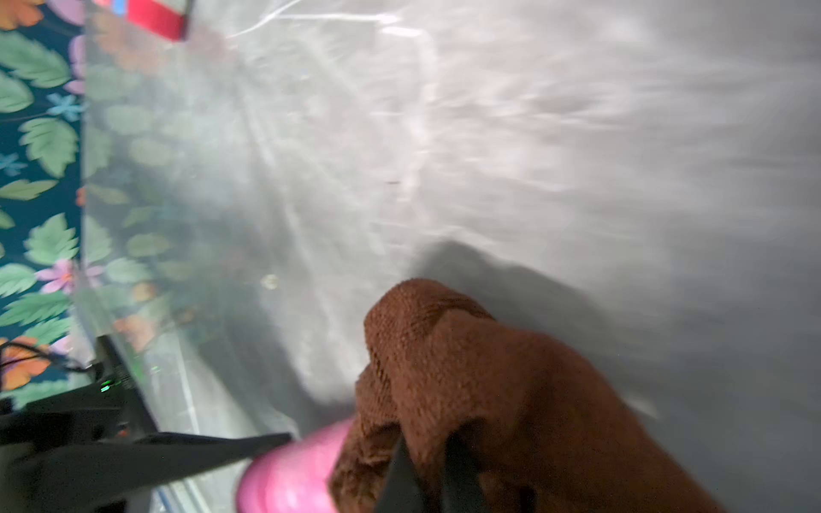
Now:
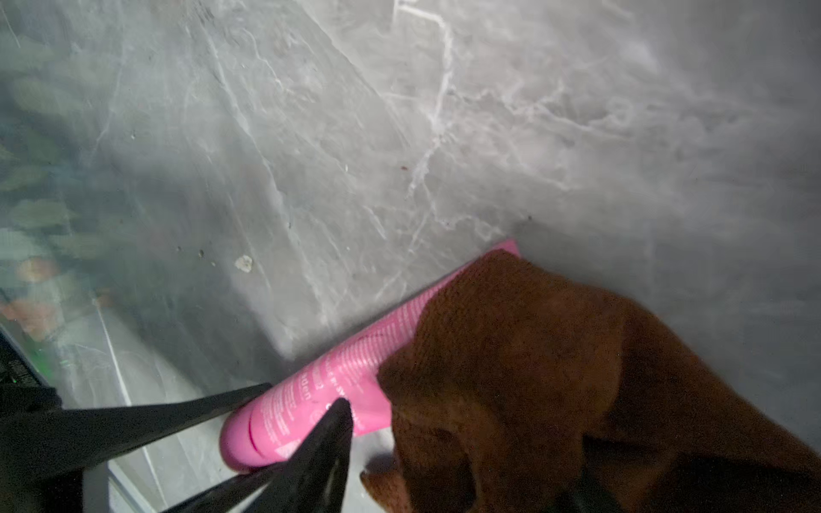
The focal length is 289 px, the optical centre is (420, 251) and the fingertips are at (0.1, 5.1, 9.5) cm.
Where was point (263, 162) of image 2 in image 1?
[282, 188]
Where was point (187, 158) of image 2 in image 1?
[229, 190]
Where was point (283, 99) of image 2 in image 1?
[296, 129]
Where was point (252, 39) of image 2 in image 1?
[272, 81]
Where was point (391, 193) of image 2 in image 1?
[384, 208]
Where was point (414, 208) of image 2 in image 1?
[405, 221]
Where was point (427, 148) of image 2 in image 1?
[412, 161]
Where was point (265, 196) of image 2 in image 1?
[284, 219]
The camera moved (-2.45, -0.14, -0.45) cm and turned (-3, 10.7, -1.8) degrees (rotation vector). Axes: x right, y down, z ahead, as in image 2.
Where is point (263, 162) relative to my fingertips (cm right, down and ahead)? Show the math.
Same point in image 1: (282, 188)
Lens distortion: small
Without the rotation = (282, 188) rotated by (3, -10.7, 1.8) degrees = (208, 158)
Parallax in x = 208 − 263 = -55 px
Pixels from centre = 208 − 420 = -212 px
Depth = (focal length × move right − pixels from centre × move ahead) / parallax = (289 × (-2.45) − (-212) × (-0.45)) / (-55) = (-708.05 − 95.4) / (-55) = -803.45 / (-55) = 14.6 cm
Right of the camera ≈ -8.0 cm
Down from the camera ≈ -4.2 cm
From the fingertips = (right, down, depth) − fingertips = (-8.0, -4.2, 14.6) − (0.1, 5.1, 9.5) = (-8.1, -9.3, 5.1) cm
Between the fingers? no
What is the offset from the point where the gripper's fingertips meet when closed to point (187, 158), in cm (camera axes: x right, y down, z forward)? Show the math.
Same point in image 1: (229, 190)
Lens distortion: small
Without the rotation = (229, 190) rotated by (3, -10.7, 1.8) degrees = (138, 155)
Parallax in x = 138 − 187 = -49 px
Pixels from centre = 138 − 420 = -282 px
Depth = (focal length × move right − pixels from centre × move ahead) / parallax = (289 × (-2.45) − (-282) × (-0.45)) / (-49) = (-708.05 − 126.9) / (-49) = -834.95 / (-49) = 17.0 cm
Right of the camera ≈ -13.8 cm
Down from the camera ≈ -5.1 cm
From the fingertips = (right, down, depth) − fingertips = (-13.8, -5.1, 17.0) − (0.1, 5.1, 9.5) = (-13.9, -10.2, 7.5) cm
Between the fingers? no
